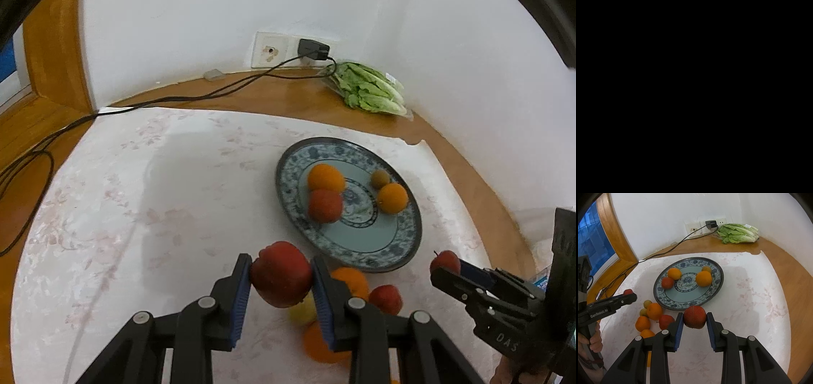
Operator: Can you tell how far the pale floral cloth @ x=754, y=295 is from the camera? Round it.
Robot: Approximately 6in.
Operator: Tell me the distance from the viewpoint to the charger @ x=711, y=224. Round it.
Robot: It's about 15in away.
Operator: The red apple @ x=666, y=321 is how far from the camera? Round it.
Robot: 6in.
